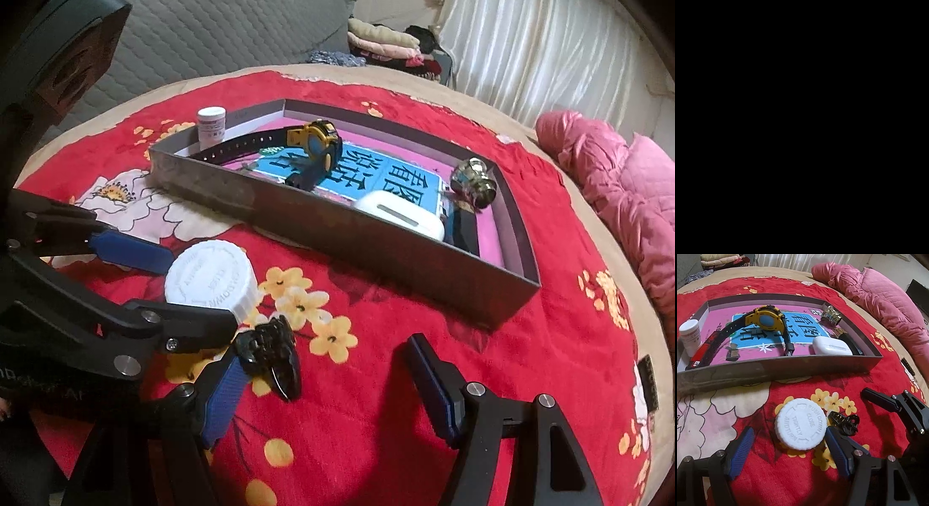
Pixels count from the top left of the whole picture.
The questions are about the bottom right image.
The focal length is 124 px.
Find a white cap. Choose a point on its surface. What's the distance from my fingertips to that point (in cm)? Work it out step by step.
Where the fingertips would meet: pixel (789, 427), depth ≈ 13.1 cm
White cap: pixel (801, 424), depth ≈ 10.9 cm
Ahead = object depth - fingertip depth = 10.9 - 13.1 = -2.2 cm
Right of the fingertips ≈ 1.0 cm
Down from the fingertips ≈ -0.9 cm
Straight-line distance = √(ahead² + right² + down²) = √((-2.2)² + 1.0² + (-0.9)²) = 2.6 cm
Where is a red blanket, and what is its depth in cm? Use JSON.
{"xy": [690, 416], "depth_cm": 9.7}
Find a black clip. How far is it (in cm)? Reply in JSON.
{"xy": [845, 424], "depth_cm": 13.1}
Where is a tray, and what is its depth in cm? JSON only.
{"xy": [771, 373], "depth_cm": 12.3}
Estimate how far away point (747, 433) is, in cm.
9.7
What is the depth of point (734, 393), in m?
0.120
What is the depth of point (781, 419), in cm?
10.7
